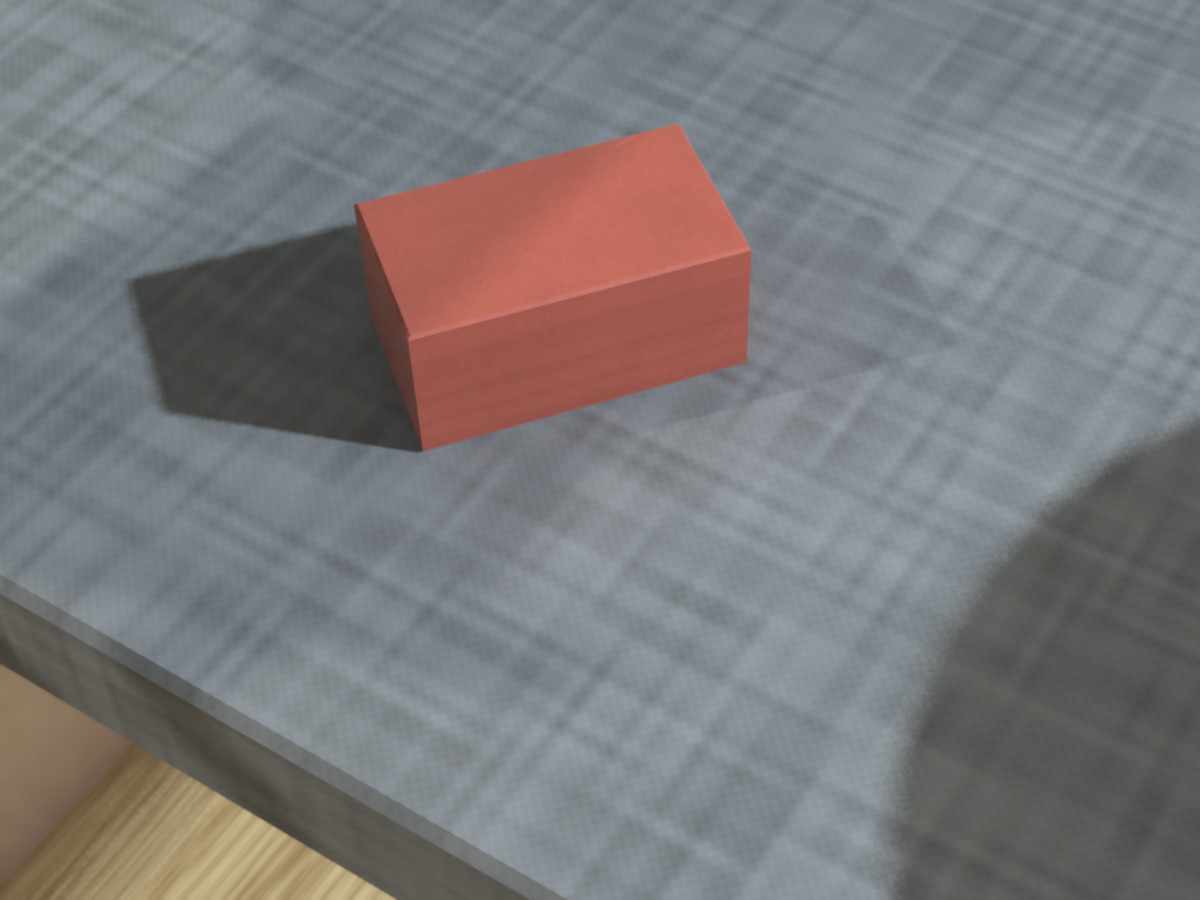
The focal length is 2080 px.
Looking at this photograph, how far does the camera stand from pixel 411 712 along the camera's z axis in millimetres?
311

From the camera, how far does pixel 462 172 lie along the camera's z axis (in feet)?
1.277

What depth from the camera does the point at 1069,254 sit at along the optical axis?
1.217 feet

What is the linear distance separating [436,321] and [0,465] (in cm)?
7.9

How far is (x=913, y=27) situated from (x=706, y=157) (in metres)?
0.057

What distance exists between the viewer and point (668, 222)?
1.112ft

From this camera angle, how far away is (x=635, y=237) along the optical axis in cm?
33.7

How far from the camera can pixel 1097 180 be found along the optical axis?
0.384 m

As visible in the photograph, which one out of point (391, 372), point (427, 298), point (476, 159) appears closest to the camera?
point (427, 298)

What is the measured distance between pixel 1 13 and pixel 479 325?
0.518 feet

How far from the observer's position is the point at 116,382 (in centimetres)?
35.6

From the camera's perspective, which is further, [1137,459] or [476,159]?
[476,159]

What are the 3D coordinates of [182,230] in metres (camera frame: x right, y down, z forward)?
(-0.076, -0.040, 0.381)

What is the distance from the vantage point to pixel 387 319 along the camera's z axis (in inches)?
13.47

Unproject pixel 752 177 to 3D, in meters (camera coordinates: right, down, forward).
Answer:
(0.028, -0.051, 0.386)

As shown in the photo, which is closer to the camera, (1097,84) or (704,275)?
(704,275)

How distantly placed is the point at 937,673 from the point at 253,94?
0.182 m
